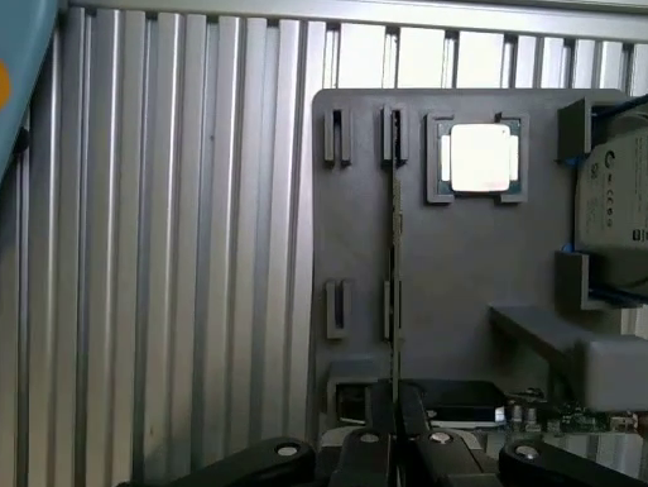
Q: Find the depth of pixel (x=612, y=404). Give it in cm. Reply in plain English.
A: Pixel (x=612, y=404) has a depth from the camera of 18.7 cm.
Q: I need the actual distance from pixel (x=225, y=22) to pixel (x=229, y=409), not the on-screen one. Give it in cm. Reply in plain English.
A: A string stretched from pixel (x=225, y=22) to pixel (x=229, y=409) would measure 25.9 cm.
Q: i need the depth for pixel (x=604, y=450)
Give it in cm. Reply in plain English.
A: The distance from the camera to pixel (x=604, y=450) is 33.5 cm.
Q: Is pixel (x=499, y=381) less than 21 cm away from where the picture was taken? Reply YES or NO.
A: NO
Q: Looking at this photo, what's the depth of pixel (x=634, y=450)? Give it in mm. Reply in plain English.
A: The z-distance from the camera to pixel (x=634, y=450) is 334 mm.
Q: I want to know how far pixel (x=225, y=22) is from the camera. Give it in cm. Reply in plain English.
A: In this image, the depth of pixel (x=225, y=22) is roughly 33.3 cm.
